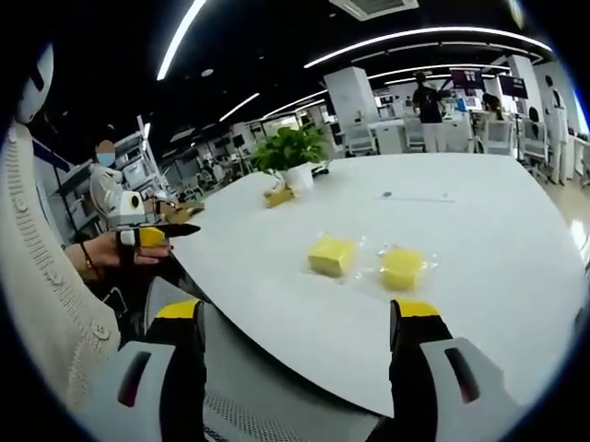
### Identify the one closer to the camera: the potted plant or the small yellow box at <330, 255>.
1. the potted plant
2. the small yellow box
2.

### Wider than 60 millimetres? I mean the small yellow box at <330, 255>.
1. No
2. Yes
2.

